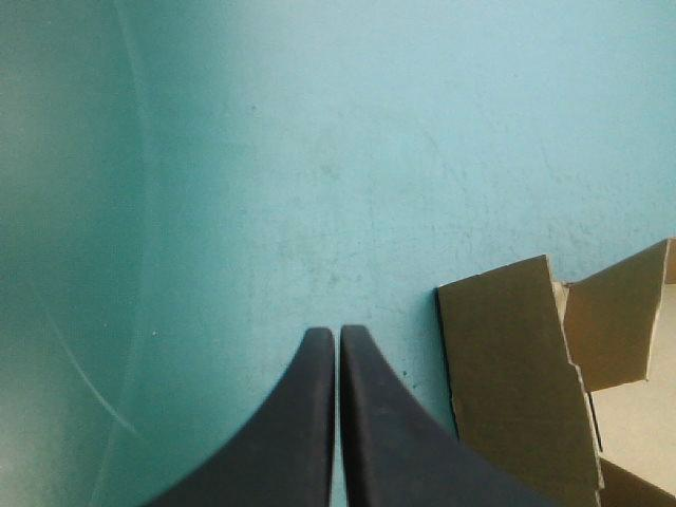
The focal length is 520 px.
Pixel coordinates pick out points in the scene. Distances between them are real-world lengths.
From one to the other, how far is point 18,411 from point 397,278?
24.2 centimetres

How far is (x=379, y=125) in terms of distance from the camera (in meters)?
0.405

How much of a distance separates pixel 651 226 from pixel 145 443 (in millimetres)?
409

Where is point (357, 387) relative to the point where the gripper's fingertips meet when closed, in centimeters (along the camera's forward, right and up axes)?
(-3.1, 0.2, 0.4)

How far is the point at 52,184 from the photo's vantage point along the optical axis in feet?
1.104

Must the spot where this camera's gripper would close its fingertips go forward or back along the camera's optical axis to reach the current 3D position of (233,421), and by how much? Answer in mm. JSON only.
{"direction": "forward", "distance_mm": 196}

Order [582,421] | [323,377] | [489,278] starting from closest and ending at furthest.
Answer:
[323,377]
[582,421]
[489,278]

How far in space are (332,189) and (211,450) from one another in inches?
7.36

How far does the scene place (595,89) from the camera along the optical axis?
467 mm

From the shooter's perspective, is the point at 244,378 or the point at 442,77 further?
the point at 442,77

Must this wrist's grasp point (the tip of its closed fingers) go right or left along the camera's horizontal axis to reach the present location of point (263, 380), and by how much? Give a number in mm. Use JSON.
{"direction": "left", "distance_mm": 45}

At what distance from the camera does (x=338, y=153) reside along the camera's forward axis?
0.389 meters

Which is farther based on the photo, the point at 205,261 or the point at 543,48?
the point at 543,48

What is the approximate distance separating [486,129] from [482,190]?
2.19 inches

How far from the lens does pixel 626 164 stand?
0.448 m

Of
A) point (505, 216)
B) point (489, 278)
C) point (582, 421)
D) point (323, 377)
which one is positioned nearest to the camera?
point (323, 377)

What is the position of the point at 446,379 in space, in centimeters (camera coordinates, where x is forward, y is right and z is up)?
(35.2, 7.5, -10.2)

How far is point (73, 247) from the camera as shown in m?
0.327

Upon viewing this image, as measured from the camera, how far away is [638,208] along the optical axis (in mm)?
435

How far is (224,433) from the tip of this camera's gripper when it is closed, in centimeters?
22.3

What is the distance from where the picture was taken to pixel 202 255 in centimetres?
34.3

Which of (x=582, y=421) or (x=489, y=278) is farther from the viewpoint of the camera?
(x=489, y=278)

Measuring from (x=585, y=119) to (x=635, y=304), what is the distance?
0.711 ft

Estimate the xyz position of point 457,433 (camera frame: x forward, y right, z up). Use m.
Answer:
(0.342, 0.081, -0.134)

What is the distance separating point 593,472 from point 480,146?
25.1 cm

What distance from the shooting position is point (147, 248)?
0.336 metres

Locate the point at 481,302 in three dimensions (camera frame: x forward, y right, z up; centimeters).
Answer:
(32.3, 9.1, -4.6)
